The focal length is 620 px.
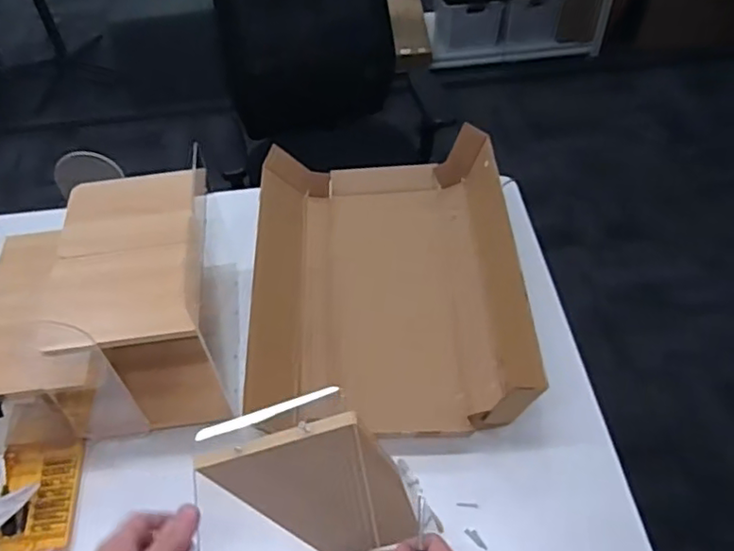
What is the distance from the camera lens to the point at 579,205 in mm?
1971

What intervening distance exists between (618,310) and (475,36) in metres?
1.248

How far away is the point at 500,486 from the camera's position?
0.826 meters

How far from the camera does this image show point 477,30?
250.5 centimetres

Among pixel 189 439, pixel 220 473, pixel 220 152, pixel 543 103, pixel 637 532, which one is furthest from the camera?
pixel 543 103

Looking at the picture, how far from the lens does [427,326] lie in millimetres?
1017

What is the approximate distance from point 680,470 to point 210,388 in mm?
1333

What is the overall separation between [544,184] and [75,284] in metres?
1.552

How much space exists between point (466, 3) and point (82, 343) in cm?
225.4

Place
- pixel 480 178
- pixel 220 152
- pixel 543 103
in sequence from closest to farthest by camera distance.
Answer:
pixel 480 178, pixel 220 152, pixel 543 103

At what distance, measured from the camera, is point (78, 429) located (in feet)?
3.005

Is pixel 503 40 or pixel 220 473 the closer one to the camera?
pixel 220 473

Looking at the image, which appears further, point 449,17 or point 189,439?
point 449,17

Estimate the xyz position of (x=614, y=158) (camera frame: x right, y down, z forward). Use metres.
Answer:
(0.880, -0.414, 2.291)

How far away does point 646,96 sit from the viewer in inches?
96.72

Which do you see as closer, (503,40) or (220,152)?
(220,152)

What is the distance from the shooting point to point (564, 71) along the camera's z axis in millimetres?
2556

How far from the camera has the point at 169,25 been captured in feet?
7.979

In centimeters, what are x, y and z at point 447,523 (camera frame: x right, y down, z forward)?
(10.5, 32.5, 80.1)

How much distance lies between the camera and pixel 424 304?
1041 millimetres

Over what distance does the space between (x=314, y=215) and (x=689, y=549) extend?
125.7 cm

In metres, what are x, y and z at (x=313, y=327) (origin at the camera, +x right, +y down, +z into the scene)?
(-0.089, 0.086, 1.013)

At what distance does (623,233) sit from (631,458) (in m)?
0.655
